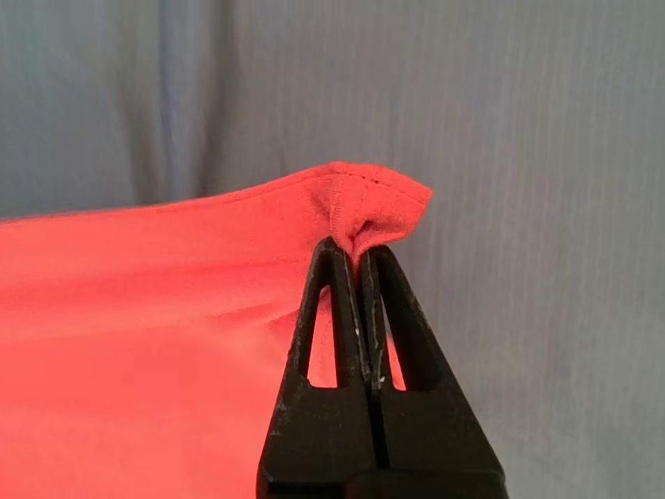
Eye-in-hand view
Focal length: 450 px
(1) Estimate, in the real 3D scene, the distance from the spot at pixel (508, 183) to the spot at pixel (143, 196).
(A) 16.9 cm
(B) 8.7 cm
(C) 32.9 cm
(D) 4.5 cm
Solution: A
(2) The spot at pixel (130, 60) is how far from the camera?
(A) 9.2 cm
(B) 19.8 cm
Solution: B
(3) am i right that the spot at pixel (262, 364) is further from camera than the spot at pixel (535, 418)
(A) Yes
(B) No
Solution: B
(4) From the camera's point of view, is the spot at pixel (258, 145) more than 10 cm away?
(A) No
(B) Yes
Solution: B
(5) Please give distance of the spot at pixel (262, 364) from the spot at pixel (535, 418).
(A) 9.2 cm
(B) 13.6 cm
Solution: B
(6) How much distance separates the camera from the spot at pixel (143, 196)?
(A) 29.1 cm
(B) 20.3 cm
(C) 9.8 cm
(D) 14.1 cm
Solution: B
